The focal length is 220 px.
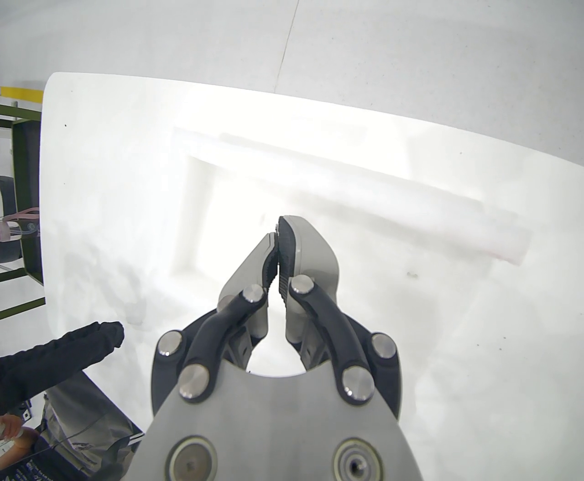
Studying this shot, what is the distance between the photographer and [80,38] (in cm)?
115.3

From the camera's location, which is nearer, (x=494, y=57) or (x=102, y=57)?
(x=494, y=57)

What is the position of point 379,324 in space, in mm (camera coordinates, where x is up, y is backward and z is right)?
(-76, -176, 78)

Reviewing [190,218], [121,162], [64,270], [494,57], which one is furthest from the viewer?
[494,57]

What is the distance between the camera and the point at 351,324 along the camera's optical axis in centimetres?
7.9

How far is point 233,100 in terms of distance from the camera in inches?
7.93

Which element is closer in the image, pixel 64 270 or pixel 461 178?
pixel 461 178

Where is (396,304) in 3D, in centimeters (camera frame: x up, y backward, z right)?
(-5.6, -16.6, 8.7)

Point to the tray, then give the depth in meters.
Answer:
(196, 174), 0.199 meters

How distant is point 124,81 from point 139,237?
7.88 inches

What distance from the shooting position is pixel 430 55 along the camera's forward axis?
57.4 centimetres

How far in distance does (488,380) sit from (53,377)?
1.372 feet

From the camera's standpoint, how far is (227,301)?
3.36 inches

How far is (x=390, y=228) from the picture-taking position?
15.7cm

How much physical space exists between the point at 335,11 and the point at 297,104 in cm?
79.1

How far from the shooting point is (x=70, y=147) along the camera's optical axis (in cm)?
32.9

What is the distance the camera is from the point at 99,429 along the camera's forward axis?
1.969 ft

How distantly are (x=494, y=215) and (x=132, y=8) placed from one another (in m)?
1.645
